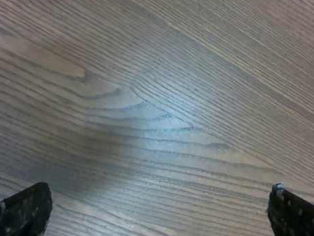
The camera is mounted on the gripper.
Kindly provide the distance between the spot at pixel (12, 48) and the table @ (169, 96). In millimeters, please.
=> 162 mm.
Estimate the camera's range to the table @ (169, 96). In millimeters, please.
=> 252 mm.
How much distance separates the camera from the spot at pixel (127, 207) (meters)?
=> 0.245 m.
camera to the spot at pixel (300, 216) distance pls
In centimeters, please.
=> 7.4 cm.
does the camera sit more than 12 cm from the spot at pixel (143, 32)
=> Yes.
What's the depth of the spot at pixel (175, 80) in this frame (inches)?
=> 10.0 in.
